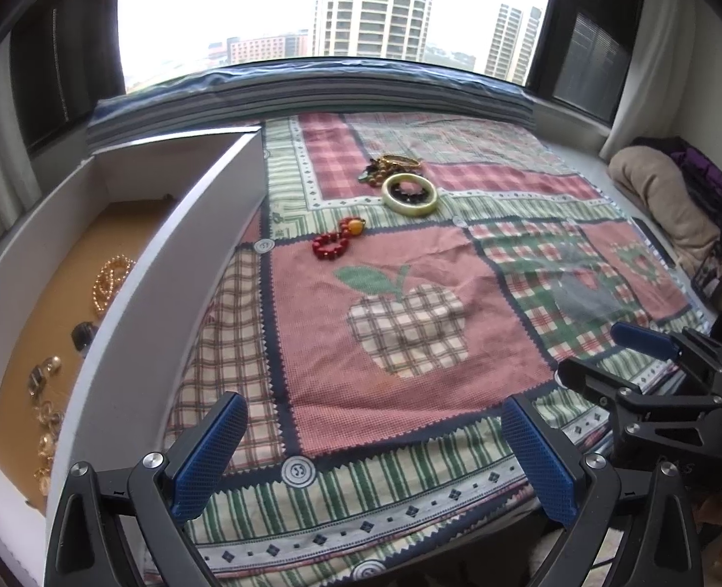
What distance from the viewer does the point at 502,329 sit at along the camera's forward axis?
0.278 meters

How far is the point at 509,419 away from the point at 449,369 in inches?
5.83

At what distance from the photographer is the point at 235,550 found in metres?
0.136

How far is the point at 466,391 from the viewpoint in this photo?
0.232m

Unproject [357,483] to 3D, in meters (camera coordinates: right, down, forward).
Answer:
(-0.004, 0.128, 0.178)

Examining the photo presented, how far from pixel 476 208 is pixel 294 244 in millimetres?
261

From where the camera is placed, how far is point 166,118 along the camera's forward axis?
497mm

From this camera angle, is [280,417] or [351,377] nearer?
[280,417]

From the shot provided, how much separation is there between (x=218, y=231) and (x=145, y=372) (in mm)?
155

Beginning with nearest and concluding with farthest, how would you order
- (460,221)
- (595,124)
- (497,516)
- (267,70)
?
(497,516) → (460,221) → (267,70) → (595,124)

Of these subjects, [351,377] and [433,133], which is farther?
[433,133]

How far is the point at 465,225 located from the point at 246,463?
361 mm

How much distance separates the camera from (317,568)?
138 mm

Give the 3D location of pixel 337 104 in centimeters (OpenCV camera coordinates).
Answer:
(-5.7, -43.3, 60.1)

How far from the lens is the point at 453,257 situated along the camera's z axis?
336mm

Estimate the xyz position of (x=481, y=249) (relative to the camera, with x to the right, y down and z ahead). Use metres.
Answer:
(0.146, -0.054, 0.349)

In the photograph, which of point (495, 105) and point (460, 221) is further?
point (495, 105)

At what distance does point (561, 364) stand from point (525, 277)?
212 millimetres

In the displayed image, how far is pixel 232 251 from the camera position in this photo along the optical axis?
1.028 feet

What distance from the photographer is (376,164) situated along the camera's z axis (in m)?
0.457

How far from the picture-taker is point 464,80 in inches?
24.87

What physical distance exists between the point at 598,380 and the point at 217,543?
0.834 ft

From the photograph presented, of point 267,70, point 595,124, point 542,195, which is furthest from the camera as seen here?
point 595,124
